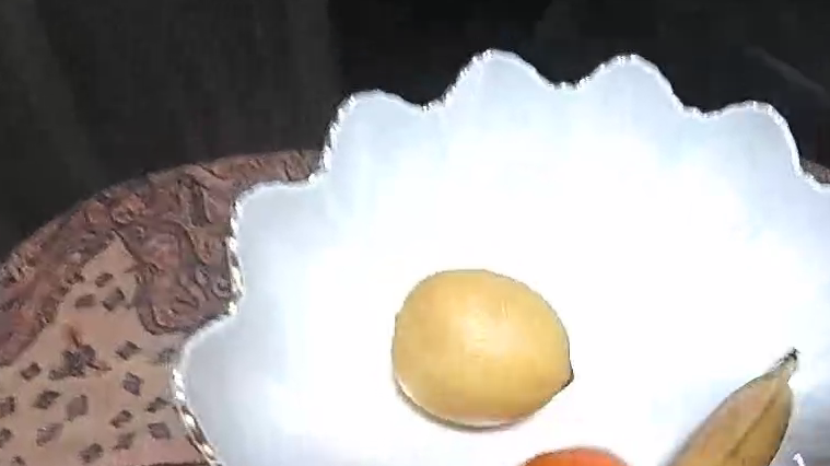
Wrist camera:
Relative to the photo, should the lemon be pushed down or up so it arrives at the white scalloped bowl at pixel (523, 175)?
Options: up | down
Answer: up
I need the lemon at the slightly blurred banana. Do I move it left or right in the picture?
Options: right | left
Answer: right
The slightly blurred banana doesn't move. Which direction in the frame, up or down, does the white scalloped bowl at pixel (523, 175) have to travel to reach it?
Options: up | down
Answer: down
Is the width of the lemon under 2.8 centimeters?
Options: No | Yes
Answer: No
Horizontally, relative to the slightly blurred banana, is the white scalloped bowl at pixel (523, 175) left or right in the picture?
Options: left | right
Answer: left
